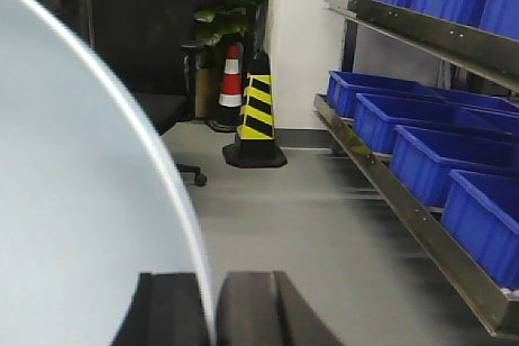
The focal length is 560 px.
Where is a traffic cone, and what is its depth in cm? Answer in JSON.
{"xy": [226, 120], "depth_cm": 338.4}
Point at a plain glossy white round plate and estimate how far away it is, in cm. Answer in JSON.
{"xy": [17, 193], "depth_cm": 16.8}
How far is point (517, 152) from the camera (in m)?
1.987
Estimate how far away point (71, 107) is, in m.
0.140
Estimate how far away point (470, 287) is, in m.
1.409
